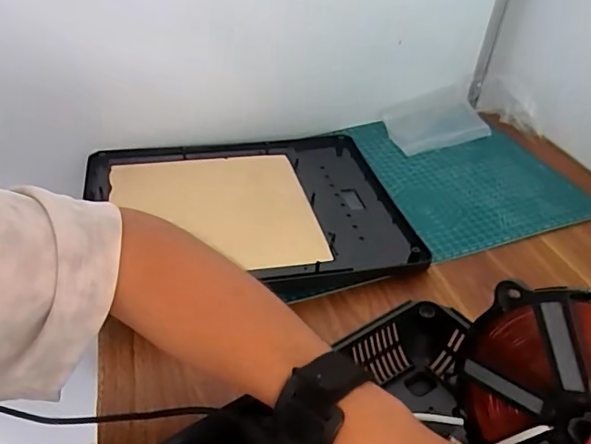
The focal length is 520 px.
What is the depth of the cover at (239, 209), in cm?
60.0
